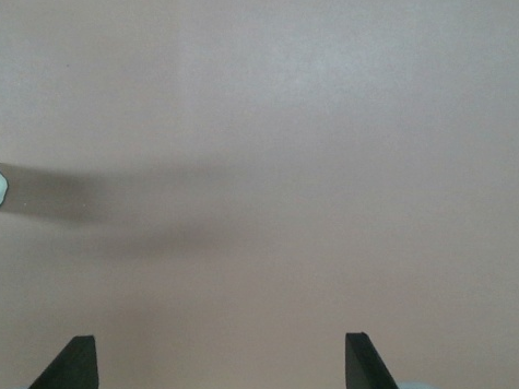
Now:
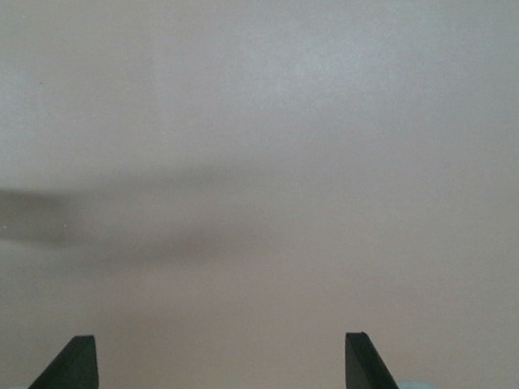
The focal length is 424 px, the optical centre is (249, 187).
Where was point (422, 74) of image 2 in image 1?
[438, 75]
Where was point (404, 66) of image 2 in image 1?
[421, 66]
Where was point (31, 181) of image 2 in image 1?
[53, 161]
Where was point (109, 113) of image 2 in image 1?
[133, 97]
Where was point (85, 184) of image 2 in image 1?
[106, 165]
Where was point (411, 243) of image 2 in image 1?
[418, 237]
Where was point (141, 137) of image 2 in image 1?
[163, 122]
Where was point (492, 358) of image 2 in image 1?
[489, 353]
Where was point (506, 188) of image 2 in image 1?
[512, 189]
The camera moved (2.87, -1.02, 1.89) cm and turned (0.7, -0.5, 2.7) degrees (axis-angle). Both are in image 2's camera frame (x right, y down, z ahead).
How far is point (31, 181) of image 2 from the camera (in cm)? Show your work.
Same point in image 1: (53, 161)
Lens distortion: small
Corrected for the turn = (53, 161) rotated by (-0.7, 0.5, -2.7) degrees = (57, 175)
Parallax in x = 57 - 31 = 26 px
Pixels from centre = 57 - 249 = -192 px
Depth = (focal length * move right - pixels from centre * move ahead) / parallax = (424 * 2.87 - (-192) * 1.89) / 26 = (1216.88 - (-362.88)) / 26 = 1579.76 / 26 = 60.8 cm
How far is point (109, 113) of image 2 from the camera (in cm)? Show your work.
Same point in image 1: (133, 97)
Lens distortion: small
Corrected for the turn = (133, 97) rotated by (-0.7, 0.5, -2.7) degrees = (133, 108)
Parallax in x = 133 - 109 = 24 px
Pixels from centre = 133 - 249 = -116 px
Depth = (focal length * move right - pixels from centre * move ahead) / parallax = (424 * 2.87 - (-116) * 1.89) / 24 = (1216.88 - (-219.24)) / 24 = 1436.12 / 24 = 59.8 cm
